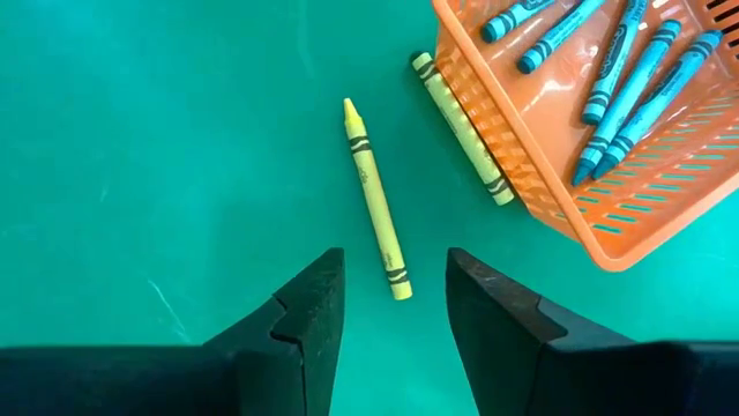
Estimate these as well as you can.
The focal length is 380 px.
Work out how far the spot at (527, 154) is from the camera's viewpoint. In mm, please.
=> 120 millimetres.
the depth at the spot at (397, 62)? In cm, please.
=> 17.3 centimetres.
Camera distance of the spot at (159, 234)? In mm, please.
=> 164 millimetres.
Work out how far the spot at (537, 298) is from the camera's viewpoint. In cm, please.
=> 7.5 centimetres.
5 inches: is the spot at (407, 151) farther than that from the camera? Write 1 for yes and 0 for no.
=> 1
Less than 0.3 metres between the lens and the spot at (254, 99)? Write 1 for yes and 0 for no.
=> 1
